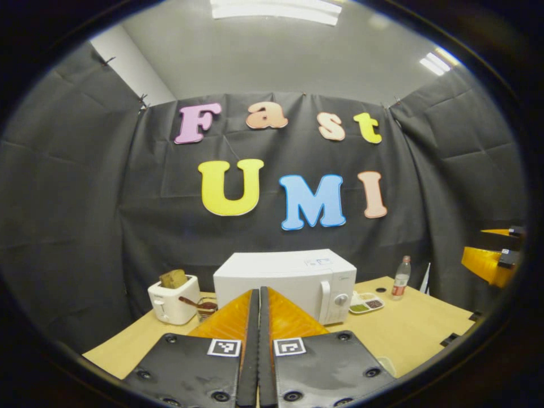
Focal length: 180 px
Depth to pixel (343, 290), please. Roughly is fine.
47 centimeters
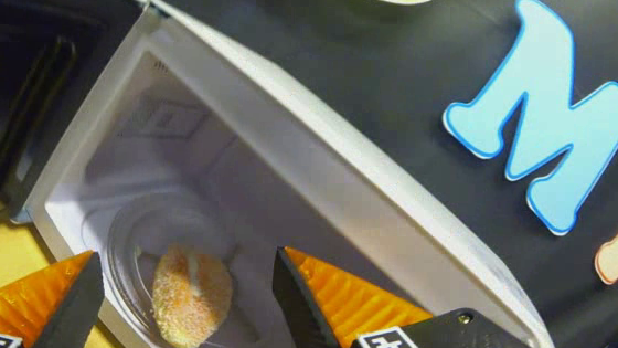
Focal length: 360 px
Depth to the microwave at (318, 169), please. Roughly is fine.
17 centimeters
